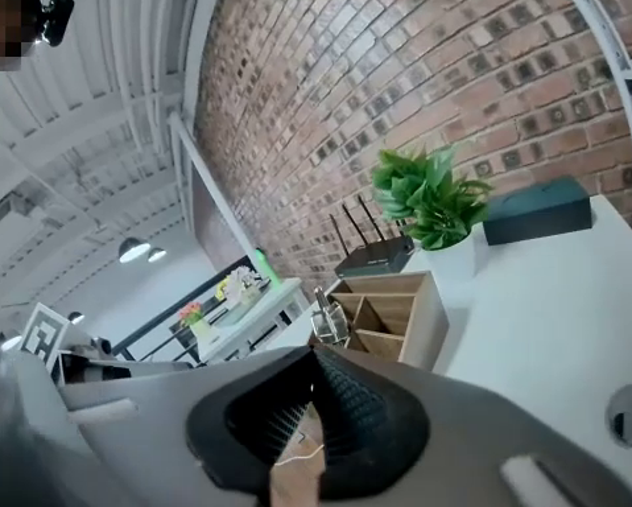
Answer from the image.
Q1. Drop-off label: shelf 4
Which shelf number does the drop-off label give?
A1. The label gives shelf 4.

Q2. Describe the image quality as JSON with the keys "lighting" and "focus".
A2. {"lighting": "bright", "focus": "slightly soft"}

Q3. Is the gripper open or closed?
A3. The gripper is partly open, with a gap between its black fingers.

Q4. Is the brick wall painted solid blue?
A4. No, it isn't.

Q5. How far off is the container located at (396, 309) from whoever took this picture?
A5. 27.7 cm

